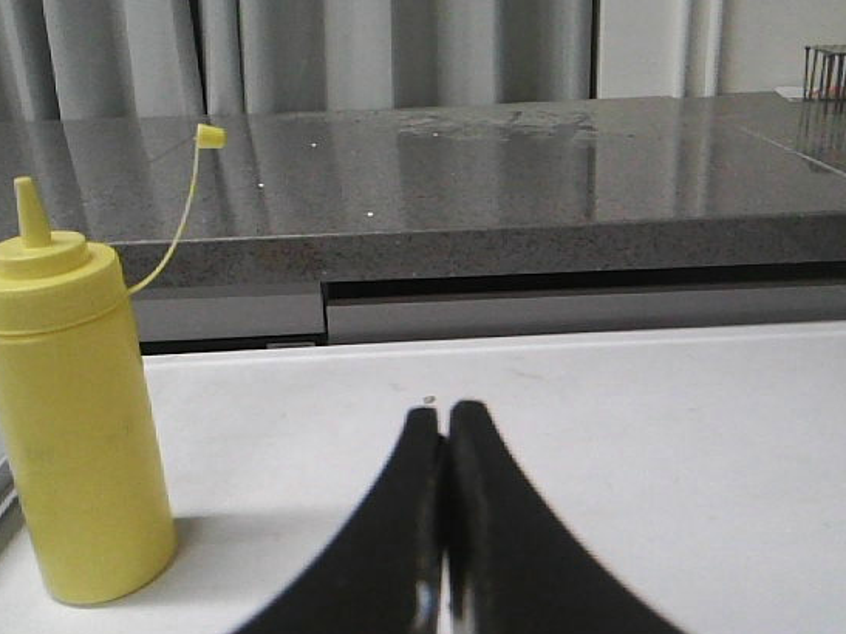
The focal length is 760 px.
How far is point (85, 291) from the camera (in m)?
0.32
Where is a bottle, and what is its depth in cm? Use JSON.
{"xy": [50, 299], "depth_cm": 31.3}
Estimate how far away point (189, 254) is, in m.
0.58
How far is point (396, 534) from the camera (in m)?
0.08
